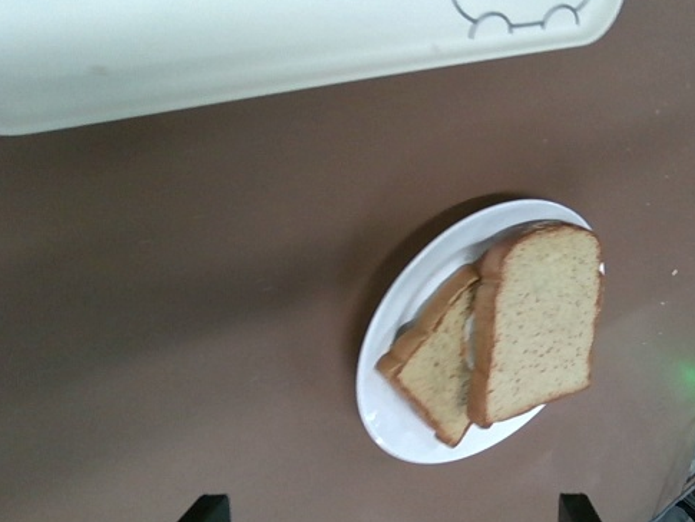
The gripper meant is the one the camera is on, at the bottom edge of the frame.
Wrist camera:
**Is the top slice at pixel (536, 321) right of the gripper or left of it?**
right

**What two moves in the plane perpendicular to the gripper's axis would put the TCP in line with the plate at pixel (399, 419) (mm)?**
left by 14; down by 51

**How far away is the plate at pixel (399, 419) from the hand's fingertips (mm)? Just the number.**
249

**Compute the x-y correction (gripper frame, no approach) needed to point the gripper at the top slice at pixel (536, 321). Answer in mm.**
right by 83; up by 24

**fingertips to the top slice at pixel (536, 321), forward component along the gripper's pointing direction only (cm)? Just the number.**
22.8

